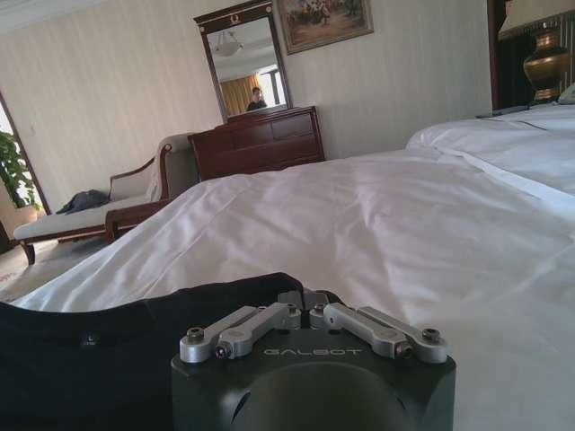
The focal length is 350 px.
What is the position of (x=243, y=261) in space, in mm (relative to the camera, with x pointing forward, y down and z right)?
(642, 80, -74)

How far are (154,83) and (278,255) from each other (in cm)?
350.2

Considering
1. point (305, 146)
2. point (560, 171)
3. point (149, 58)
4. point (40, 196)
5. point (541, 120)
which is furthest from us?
point (40, 196)

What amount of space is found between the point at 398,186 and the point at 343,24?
2.882m

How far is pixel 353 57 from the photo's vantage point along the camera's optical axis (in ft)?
10.647

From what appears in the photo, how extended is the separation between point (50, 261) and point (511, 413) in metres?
4.051

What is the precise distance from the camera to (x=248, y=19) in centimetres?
319.8

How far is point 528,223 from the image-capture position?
0.539m

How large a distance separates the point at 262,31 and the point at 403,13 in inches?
49.87

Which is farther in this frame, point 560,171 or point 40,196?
point 40,196

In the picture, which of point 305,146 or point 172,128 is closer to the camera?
point 305,146

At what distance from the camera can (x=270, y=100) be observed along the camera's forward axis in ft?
11.229

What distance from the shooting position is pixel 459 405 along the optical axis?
10.58 inches

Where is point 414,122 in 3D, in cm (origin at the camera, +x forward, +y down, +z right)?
(334.1, -90.8, 124.6)

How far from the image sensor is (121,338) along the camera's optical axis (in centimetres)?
25.4

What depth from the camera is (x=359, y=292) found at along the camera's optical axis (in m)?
0.479

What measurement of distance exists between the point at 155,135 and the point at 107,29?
1.098 metres

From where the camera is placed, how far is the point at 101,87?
362.7 cm

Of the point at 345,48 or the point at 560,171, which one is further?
the point at 345,48

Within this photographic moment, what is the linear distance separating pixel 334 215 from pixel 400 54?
2.990m

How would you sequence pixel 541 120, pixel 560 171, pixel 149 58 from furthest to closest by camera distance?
pixel 149 58 > pixel 541 120 > pixel 560 171

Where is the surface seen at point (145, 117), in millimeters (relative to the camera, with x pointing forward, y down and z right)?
(3662, -1053, -1438)

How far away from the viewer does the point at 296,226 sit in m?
0.752
